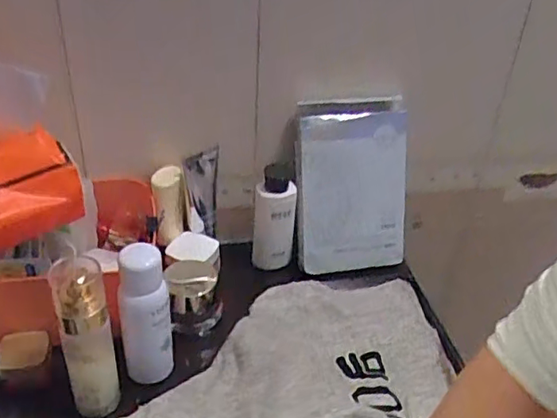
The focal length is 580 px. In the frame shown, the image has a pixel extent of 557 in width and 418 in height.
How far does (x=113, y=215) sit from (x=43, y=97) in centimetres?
22.3

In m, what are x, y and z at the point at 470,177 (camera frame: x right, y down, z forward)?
(0.252, -0.041, 0.759)

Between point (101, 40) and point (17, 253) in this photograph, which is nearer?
point (101, 40)

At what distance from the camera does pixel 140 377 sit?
546mm

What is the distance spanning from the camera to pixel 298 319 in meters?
0.605

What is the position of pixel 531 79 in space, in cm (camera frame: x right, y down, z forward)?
(30.5, -15.5, 69.8)

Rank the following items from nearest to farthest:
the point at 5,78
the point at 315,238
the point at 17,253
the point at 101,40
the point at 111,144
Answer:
the point at 101,40, the point at 5,78, the point at 17,253, the point at 111,144, the point at 315,238

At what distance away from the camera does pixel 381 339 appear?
0.605m

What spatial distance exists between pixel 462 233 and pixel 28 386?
1.914 ft

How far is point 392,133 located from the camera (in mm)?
659

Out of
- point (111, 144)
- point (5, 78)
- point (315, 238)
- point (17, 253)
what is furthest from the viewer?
point (315, 238)

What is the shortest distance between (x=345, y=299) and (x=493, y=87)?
30.3 cm

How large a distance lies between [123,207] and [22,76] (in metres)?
0.250

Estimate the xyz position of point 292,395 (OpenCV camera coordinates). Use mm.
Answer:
(13, 166, 517)

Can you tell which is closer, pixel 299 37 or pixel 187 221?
pixel 299 37

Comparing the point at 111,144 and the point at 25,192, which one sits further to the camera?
the point at 111,144

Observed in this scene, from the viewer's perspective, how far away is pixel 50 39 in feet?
1.366

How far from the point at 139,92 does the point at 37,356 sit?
0.838ft

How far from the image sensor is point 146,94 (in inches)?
20.59

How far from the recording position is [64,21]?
15.05 inches

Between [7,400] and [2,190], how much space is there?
183 mm

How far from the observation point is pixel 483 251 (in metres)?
0.830

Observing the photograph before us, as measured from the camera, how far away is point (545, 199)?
809mm
